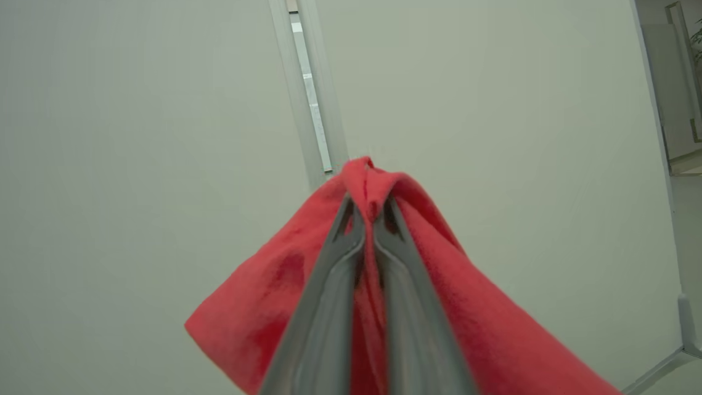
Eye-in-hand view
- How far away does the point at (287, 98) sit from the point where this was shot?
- 53.9 cm
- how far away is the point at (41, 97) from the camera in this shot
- 44.8 cm
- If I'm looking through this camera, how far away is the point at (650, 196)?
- 70.5 cm
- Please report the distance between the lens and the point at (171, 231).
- 50.1 cm
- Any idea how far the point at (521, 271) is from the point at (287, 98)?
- 61.5 cm
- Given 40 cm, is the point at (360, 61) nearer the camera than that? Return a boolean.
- False
